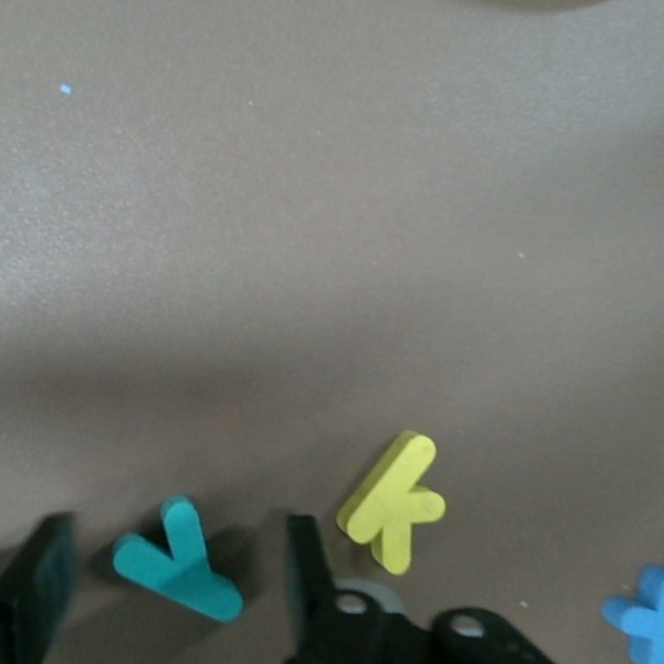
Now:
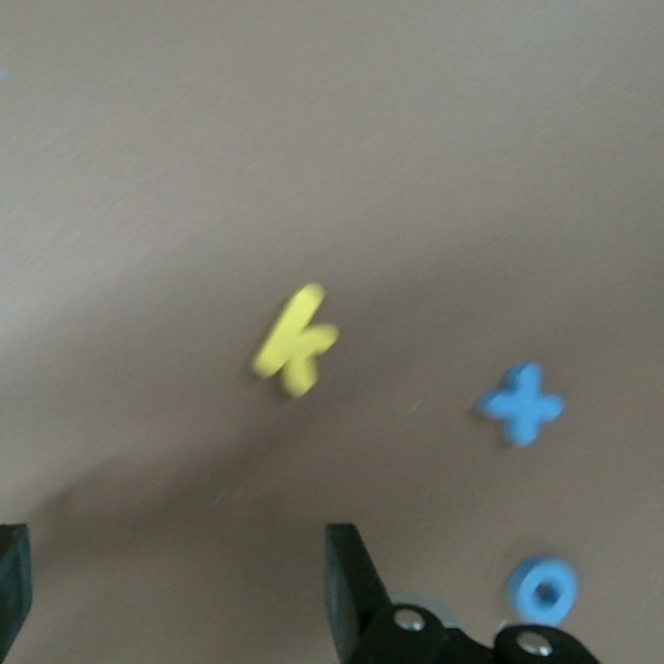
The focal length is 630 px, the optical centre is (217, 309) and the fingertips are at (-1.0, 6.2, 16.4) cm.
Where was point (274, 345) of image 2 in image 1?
[369, 503]
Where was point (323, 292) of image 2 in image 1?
[434, 451]
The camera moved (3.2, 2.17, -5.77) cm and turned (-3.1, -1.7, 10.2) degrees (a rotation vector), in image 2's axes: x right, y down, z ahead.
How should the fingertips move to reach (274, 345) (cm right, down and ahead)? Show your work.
Same point in image 1: (369, 503)
Lens distortion: small
With the camera's turn undone = (369, 503) rotated by (3.1, 1.7, -10.2) degrees = (415, 437)
Parallax in x = 415 - 274 = 141 px
Pixels from centre = 415 - 217 = 198 px
Depth = (focal length * move right - pixels from centre * move ahead) / parallax = (630 * 3.2 - 198 * (-5.77)) / 141 = (2016 - (-1142.46)) / 141 = 3158.46 / 141 = 22.4 cm
Right of the camera = (x - centre x) * depth / focal length = (274 - 217) * 22.4 / 630 = 2.0 cm
Down from the camera = (y - centre y) * depth / focal length = (345 - 309) * 22.4 / 630 = 1.3 cm
Offset = (right, down, depth) - fingertips = (2.0, 1.3, 22.4) - (-1.0, 6.2, 16.4) = (3.0, -4.9, 6.0) cm
Between the fingers? no
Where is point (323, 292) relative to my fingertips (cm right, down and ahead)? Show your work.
Same point in image 1: (434, 451)
Lens distortion: small
With the camera's turn undone = (434, 451) rotated by (3.1, 1.7, -10.2) degrees = (472, 375)
Parallax in x = 472 - 323 = 149 px
Pixels from centre = 472 - 217 = 255 px
Depth = (focal length * move right - pixels from centre * move ahead) / parallax = (630 * 3.2 - 255 * (-5.77)) / 149 = (2016 - (-1471.35)) / 149 = 3487.35 / 149 = 23.4 cm
Right of the camera = (x - centre x) * depth / focal length = (323 - 217) * 23.4 / 630 = 3.9 cm
Down from the camera = (y - centre y) * depth / focal length = (292 - 309) * 23.4 / 630 = -0.6 cm
Offset = (right, down, depth) - fingertips = (3.9, -0.6, 23.4) - (-1.0, 6.2, 16.4) = (4.9, -6.8, 7.0) cm
Between the fingers? no
